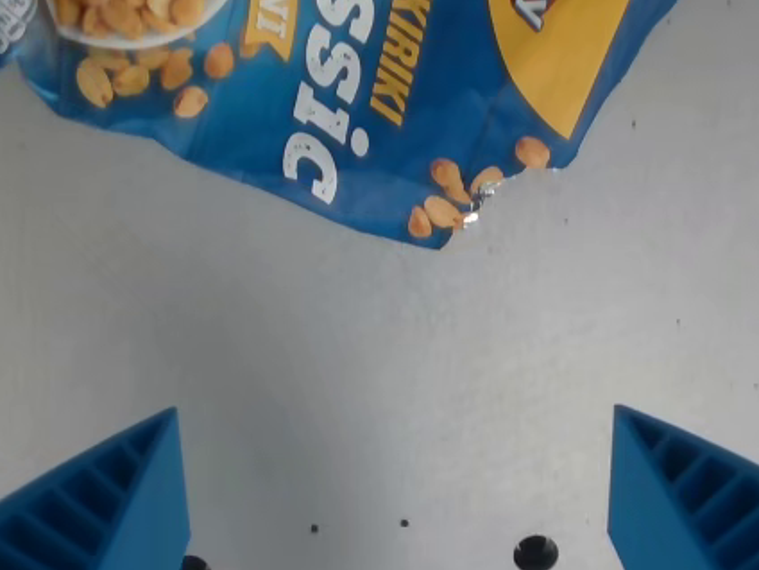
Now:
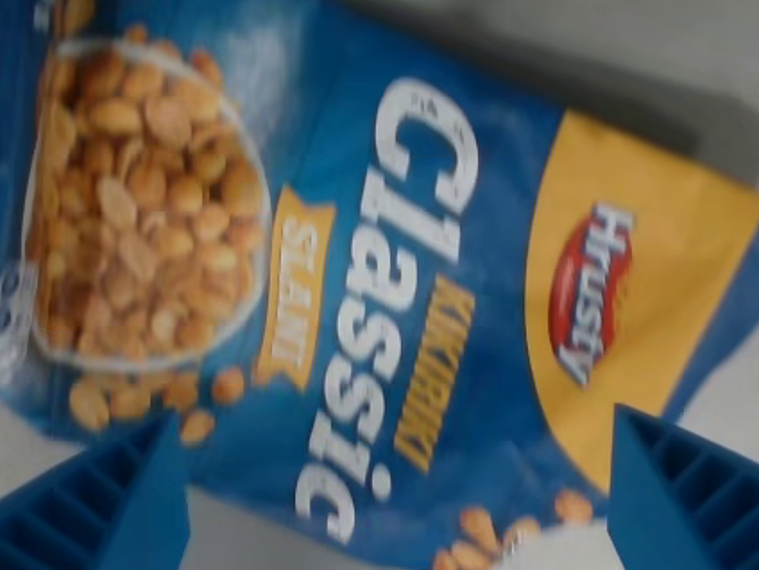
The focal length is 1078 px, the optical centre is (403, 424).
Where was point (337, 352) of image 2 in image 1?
[316, 19]
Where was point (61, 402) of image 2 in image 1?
[69, 81]
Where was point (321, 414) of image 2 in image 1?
[304, 82]
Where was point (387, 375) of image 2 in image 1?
[362, 39]
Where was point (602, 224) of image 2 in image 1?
out of view
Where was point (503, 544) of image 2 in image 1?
[471, 195]
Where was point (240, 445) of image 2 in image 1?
[232, 118]
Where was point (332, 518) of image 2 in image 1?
[316, 182]
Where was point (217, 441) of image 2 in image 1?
[211, 115]
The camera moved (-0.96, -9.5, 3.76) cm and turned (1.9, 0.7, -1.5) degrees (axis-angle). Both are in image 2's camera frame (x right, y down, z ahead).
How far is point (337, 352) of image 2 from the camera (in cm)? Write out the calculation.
Match in image 1: (316, 19)
Lens distortion: small
With the camera's turn undone = (316, 19) rotated by (-1.9, -0.7, 1.5) degrees = (314, 57)
Shift in y = 57 − 352 = -295 px
Pixels from centre = 57 − 424 = -367 px
Depth = (focal length × move down − pixels from centre × move ahead) ÷ shift = (1078 × (-9.5) − (-367) × 3.76) ÷ (-295) = (-10241 − (-1379.92)) ÷ (-295) = -8861.08 ÷ (-295) = 30.0 cm
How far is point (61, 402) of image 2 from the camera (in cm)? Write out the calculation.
Match in image 1: (69, 81)
Lens distortion: small
With the camera's turn undone = (69, 81) rotated by (-1.9, -0.7, 1.5) degrees = (67, 110)
Shift in y = 110 − 402 = -292 px
Pixels from centre = 110 − 424 = -314 px
Depth = (focal length × move down − pixels from centre × move ahead) ÷ shift = (1078 × (-9.5) − (-314) × 3.76) ÷ (-292) = (-10241 − (-1180.64)) ÷ (-292) = -9060.36 ÷ (-292) = 31.0 cm
